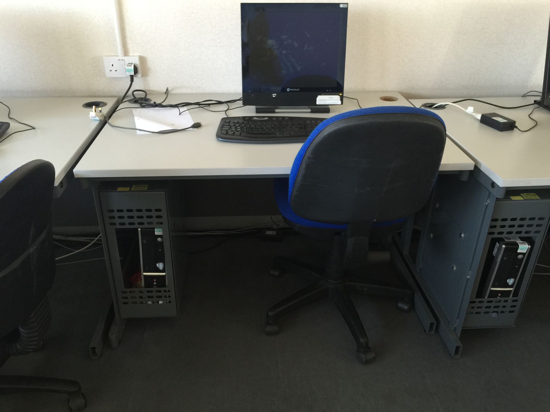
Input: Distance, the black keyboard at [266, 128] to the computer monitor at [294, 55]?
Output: 0.36 m.
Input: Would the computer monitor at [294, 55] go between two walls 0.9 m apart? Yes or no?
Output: Yes.
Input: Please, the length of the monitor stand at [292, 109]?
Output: 0.29 m.
